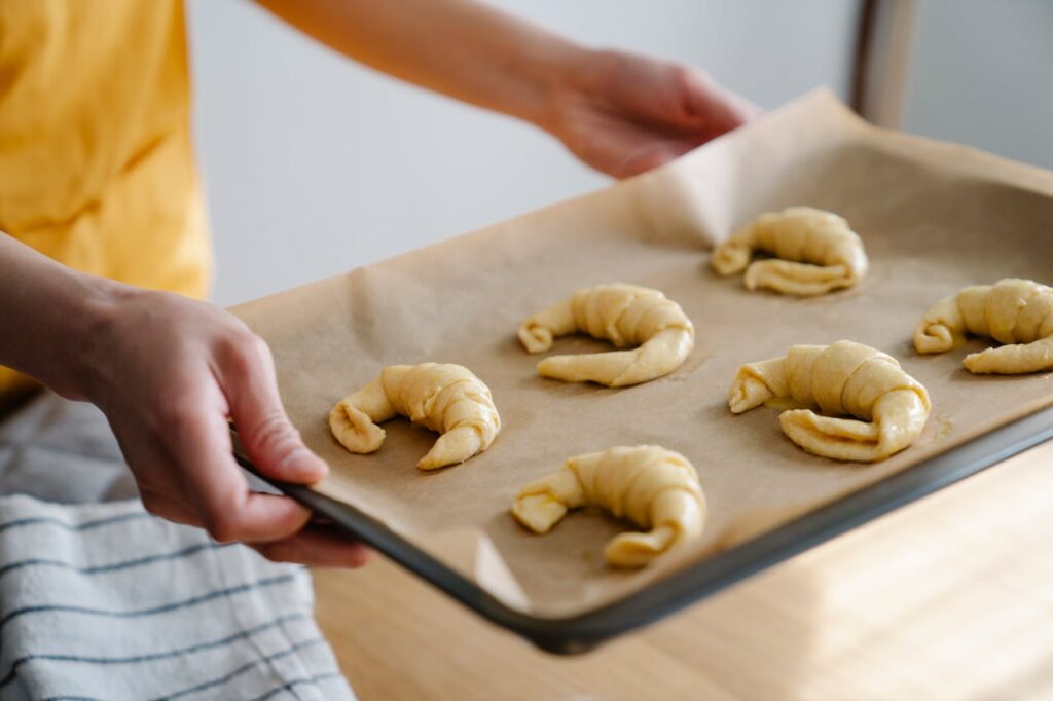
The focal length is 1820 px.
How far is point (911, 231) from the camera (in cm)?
97.1
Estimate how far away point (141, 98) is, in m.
0.995
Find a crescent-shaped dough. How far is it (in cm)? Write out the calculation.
Pixel: (623, 495)
Edges: (520, 491), (703, 505)
Size in pixels = √((703 - 520)² + (505 - 491)²) = 184 px
Actual size ≈ 7.1 cm
Distance from the camera = focal length × actual size / size in pixels = 1820 × 7.1 / 184 = 70.2 cm
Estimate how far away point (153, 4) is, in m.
0.991
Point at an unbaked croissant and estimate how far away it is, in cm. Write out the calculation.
Pixel: (838, 396)
Edges: (735, 377), (927, 419)
Size in pixels = √((927 - 735)² + (419 - 377)²) = 197 px
Actual size ≈ 8.3 cm
Distance from the camera = focal length × actual size / size in pixels = 1820 × 8.3 / 197 = 76.7 cm
